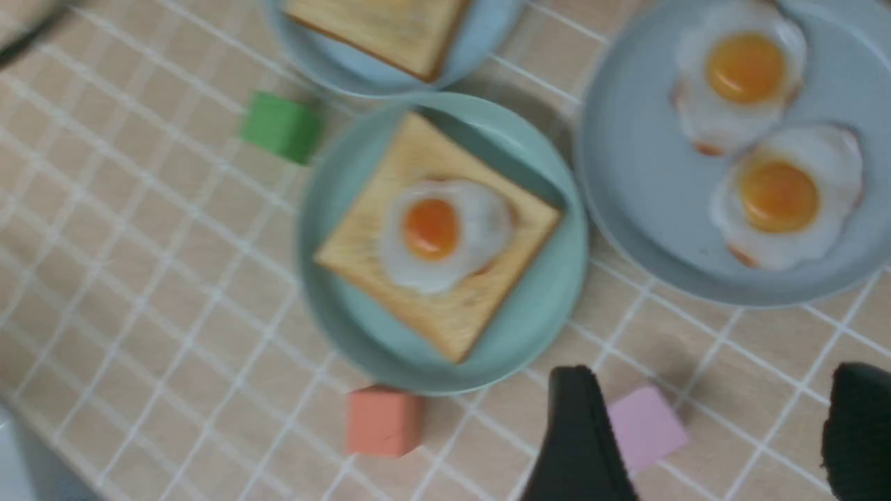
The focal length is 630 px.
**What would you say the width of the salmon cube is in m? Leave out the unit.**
0.048

